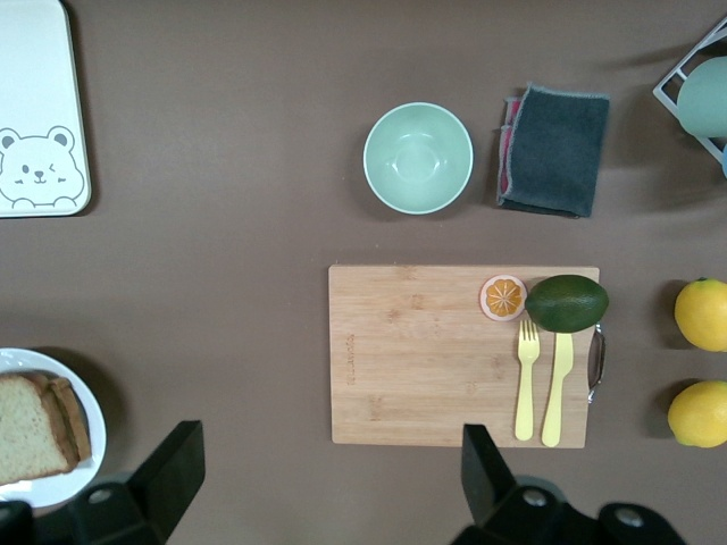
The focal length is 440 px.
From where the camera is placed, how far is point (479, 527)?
0.089 metres

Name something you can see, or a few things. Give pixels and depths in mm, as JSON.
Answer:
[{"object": "cutting board", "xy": [420, 352], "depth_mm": 562}]

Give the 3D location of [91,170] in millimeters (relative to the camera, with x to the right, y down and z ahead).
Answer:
(-357, -135, 565)

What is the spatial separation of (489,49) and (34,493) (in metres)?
0.842

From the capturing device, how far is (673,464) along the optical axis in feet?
1.890

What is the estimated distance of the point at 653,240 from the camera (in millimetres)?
535

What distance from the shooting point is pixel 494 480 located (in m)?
0.114

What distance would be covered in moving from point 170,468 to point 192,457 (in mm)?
18

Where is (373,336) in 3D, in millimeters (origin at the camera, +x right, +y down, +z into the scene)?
(9, 79, 562)

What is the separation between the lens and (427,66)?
0.522 metres

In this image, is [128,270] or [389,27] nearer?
[389,27]

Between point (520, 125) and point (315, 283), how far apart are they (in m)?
0.313

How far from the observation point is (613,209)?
0.533 m

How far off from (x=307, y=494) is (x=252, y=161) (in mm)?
460

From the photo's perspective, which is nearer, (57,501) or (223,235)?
(223,235)

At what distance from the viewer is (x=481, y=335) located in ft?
1.816

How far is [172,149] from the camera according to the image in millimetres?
555

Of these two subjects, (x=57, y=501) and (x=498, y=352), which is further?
(x=57, y=501)
